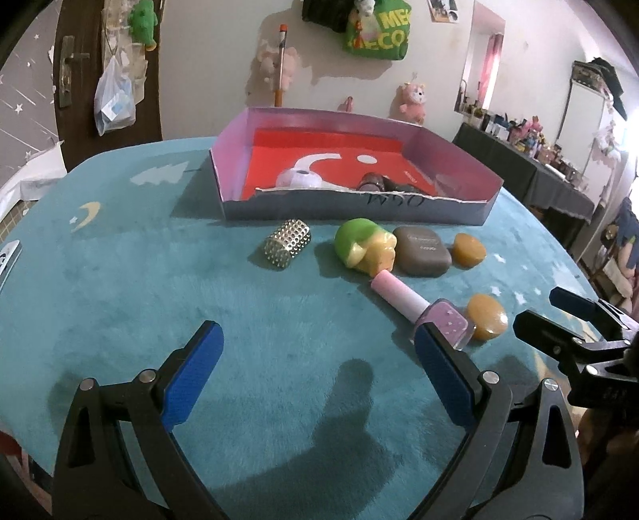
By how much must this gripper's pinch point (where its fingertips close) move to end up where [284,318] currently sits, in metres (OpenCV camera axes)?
(-0.020, 0.004, 0.017)

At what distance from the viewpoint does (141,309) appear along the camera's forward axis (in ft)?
0.436

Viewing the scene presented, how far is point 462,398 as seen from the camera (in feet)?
0.203

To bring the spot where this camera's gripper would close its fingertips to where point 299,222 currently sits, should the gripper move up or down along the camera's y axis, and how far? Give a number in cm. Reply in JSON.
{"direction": "up", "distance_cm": 5.9}

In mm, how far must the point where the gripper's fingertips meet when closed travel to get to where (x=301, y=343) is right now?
19

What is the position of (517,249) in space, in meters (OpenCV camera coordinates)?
(0.258, -0.007, 0.240)

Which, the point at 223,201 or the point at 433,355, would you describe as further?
the point at 223,201

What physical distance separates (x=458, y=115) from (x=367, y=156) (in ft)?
4.553

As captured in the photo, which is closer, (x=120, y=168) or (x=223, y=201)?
(x=223, y=201)

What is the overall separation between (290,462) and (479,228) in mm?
311

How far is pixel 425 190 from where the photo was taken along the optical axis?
0.309 m

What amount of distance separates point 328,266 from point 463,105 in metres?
1.659

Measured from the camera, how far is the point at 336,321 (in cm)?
15.0

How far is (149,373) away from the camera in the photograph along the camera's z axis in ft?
0.212

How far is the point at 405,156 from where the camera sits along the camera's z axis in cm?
41.5

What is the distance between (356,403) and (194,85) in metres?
1.459

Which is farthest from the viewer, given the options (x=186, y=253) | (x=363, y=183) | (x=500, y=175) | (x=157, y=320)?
(x=500, y=175)

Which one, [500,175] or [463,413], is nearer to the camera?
[463,413]

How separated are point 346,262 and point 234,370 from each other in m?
0.100

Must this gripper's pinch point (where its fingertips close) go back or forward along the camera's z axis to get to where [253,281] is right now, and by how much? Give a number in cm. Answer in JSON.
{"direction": "forward", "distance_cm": 3.6}

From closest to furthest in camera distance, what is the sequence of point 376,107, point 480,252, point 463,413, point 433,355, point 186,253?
point 463,413 → point 433,355 → point 186,253 → point 480,252 → point 376,107

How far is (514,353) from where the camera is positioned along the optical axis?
0.134 metres

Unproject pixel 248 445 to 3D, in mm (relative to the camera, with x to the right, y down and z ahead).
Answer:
(-33, 91, 88)

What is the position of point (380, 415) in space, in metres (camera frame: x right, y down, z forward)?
(0.033, 0.083, 0.107)

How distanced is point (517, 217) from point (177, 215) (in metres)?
0.492

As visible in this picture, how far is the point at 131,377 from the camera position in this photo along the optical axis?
0.099 meters

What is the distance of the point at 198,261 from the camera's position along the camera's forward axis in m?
0.174
